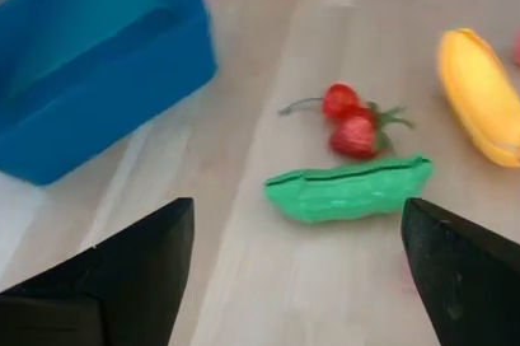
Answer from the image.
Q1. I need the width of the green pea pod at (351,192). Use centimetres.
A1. Around 2.9 centimetres across.

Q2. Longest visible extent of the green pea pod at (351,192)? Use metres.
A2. I'd put the green pea pod at (351,192) at 0.083 metres.

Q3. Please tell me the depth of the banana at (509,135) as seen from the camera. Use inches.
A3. Roughly 8.5 inches.

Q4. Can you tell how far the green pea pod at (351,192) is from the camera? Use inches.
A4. Its depth is about 8.8 inches.

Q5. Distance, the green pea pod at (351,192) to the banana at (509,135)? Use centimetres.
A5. 8.8 centimetres

